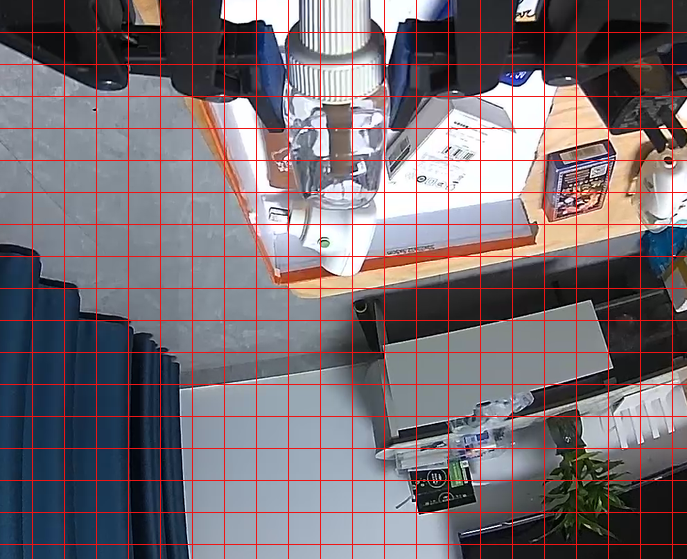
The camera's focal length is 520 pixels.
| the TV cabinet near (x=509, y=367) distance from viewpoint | 131 cm. |
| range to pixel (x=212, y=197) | 104 cm. |
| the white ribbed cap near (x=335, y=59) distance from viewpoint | 11 cm. |
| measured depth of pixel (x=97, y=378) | 136 cm. |
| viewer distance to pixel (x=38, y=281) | 111 cm. |
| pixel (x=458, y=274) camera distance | 150 cm. |
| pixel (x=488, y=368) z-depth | 132 cm. |
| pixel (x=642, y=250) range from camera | 154 cm. |
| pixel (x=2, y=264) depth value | 102 cm. |
